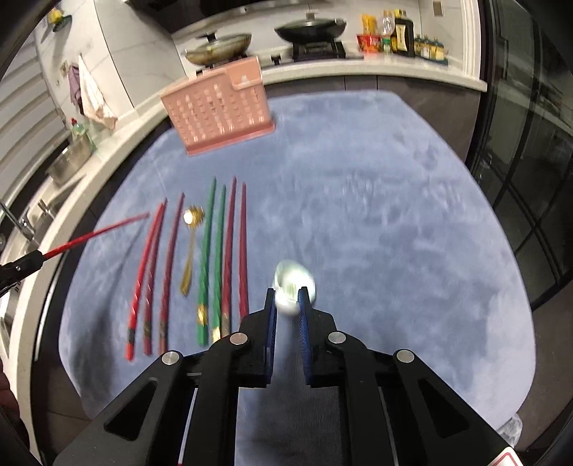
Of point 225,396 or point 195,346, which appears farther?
point 195,346

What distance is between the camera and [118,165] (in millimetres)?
467

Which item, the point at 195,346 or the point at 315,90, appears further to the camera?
the point at 315,90

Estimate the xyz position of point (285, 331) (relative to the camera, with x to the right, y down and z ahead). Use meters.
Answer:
(-0.002, 0.074, 0.173)

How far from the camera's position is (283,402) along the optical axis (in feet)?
0.449

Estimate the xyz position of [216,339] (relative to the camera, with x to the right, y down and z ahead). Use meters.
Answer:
(-0.062, 0.085, 0.172)

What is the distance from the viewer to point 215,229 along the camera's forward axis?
257mm

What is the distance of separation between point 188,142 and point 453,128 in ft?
3.283

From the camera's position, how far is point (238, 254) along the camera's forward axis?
0.229 metres

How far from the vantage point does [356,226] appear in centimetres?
22.0

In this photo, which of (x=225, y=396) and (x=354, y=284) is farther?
(x=354, y=284)

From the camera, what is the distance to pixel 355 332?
0.159 m

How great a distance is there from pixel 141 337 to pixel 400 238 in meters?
0.293

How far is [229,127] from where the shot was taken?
0.357 m

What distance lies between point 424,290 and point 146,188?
0.470m

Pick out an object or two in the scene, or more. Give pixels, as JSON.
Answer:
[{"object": "ceramic spoon", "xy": [294, 283]}]

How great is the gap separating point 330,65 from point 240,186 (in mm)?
597

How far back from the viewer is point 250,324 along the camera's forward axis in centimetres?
8.3
